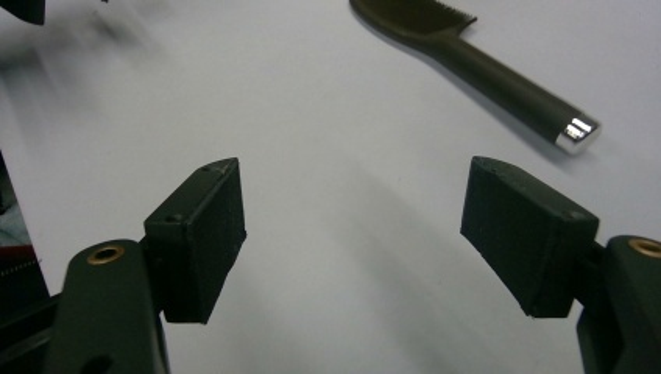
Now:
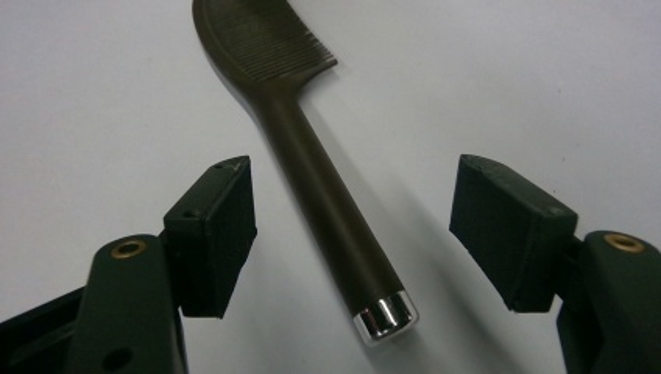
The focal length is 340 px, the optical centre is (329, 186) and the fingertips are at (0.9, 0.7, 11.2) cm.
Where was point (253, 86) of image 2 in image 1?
[425, 39]
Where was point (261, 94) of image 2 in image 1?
[435, 42]
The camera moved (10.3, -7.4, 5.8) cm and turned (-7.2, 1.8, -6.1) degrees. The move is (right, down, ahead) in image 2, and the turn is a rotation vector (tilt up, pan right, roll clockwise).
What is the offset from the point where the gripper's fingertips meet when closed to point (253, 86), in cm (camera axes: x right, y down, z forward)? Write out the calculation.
Match in image 1: (425, 39)
Lens distortion: small
With the camera's turn undone = (425, 39) rotated by (7.2, -1.8, 6.1) degrees = (437, -2)
Disparity in x = 437 - 253 = 184 px
Pixels from centre = 437 - 329 = 108 px
Depth = (focal length · move right - pixels from centre · move ahead) / disparity = (340 · 10.3 - 108 · 5.8) / 184 = (3502 - 626.4) / 184 = 2875.6 / 184 = 15.6 cm
Right of the camera = (x - centre x) · depth / focal length = (253 - 329) · 15.6 / 340 = -3.5 cm
Down from the camera = (y - centre y) · depth / focal length = (86 - 186) · 15.6 / 340 = -4.6 cm
From the fingertips = (right, down, depth) - fingertips = (-3.5, -4.6, 15.6) - (0.9, 0.7, 11.2) = (-4.4, -5.3, 4.4) cm
If I closed now, would that point be between the fingertips? no
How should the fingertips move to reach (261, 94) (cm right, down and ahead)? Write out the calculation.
Match in image 1: (435, 42)
Lens distortion: small
With the camera's turn undone = (435, 42) rotated by (7.2, -1.8, 6.1) degrees = (447, 3)
Disparity in x = 447 - 261 = 186 px
Pixels from centre = 447 - 329 = 118 px
Depth = (focal length · move right - pixels from centre · move ahead) / disparity = (340 · 10.3 - 118 · 5.8) / 186 = (3502 - 684.4) / 186 = 2817.6 / 186 = 15.1 cm
Right of the camera = (x - centre x) · depth / focal length = (261 - 329) · 15.1 / 340 = -3.0 cm
Down from the camera = (y - centre y) · depth / focal length = (94 - 186) · 15.1 / 340 = -4.1 cm
From the fingertips = (right, down, depth) - fingertips = (-3.0, -4.1, 15.1) - (0.9, 0.7, 11.2) = (-3.9, -4.8, 3.9) cm
If I closed now, would that point be between the fingertips? no
